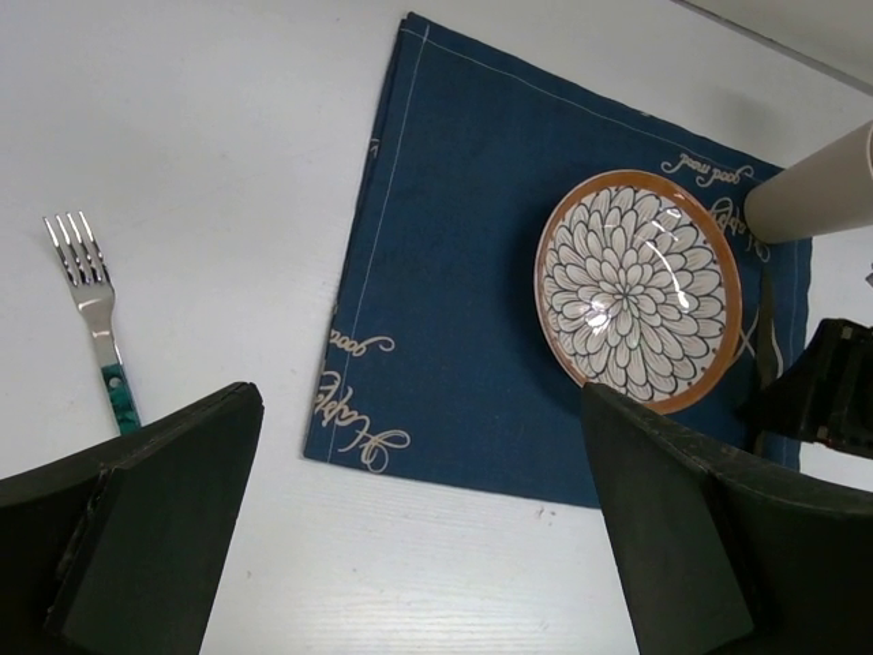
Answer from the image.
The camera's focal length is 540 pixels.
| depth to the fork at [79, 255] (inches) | 13.5 |
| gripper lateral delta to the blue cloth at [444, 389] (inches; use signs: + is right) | +0.4 |
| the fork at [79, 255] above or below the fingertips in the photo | above |
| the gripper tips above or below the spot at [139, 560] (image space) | above |
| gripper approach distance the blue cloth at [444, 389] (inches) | 5.7 |
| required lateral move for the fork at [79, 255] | left |
